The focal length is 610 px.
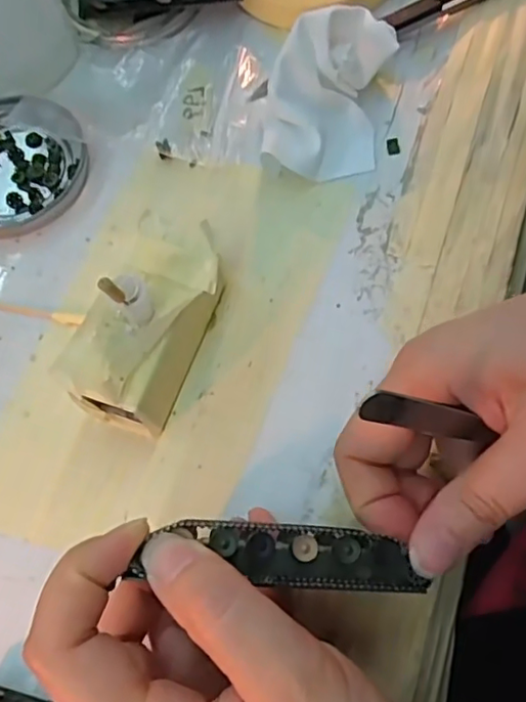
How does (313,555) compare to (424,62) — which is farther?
(424,62)

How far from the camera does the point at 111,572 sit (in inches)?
6.64

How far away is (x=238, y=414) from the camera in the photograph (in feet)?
0.851

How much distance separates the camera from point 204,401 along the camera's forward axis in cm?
26.3

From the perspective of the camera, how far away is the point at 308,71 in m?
0.299

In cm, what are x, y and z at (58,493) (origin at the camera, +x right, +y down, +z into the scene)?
(-8.4, 5.9, 25.5)

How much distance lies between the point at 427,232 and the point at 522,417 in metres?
0.127

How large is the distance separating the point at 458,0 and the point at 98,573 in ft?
1.034

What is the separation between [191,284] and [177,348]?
0.084 ft

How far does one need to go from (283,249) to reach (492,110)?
121 mm

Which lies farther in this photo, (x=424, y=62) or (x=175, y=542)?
(x=424, y=62)

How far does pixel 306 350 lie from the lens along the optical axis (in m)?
0.265

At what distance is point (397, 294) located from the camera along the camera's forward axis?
27.2 cm

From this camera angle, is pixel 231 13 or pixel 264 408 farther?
pixel 231 13

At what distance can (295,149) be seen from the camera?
29.1 cm

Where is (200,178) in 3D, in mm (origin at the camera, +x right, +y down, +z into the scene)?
(-30, -82, 305)

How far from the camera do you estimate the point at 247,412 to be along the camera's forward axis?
259 millimetres

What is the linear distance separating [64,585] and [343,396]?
13.3 cm

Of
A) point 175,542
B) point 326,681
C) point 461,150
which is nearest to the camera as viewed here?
point 326,681

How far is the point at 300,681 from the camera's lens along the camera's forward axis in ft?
0.482

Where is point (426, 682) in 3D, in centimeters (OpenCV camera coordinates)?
(5.9, 11.9, 20.9)

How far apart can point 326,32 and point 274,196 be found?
7.8cm

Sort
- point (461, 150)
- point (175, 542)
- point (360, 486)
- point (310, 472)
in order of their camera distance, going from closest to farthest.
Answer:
point (175, 542) < point (360, 486) < point (310, 472) < point (461, 150)
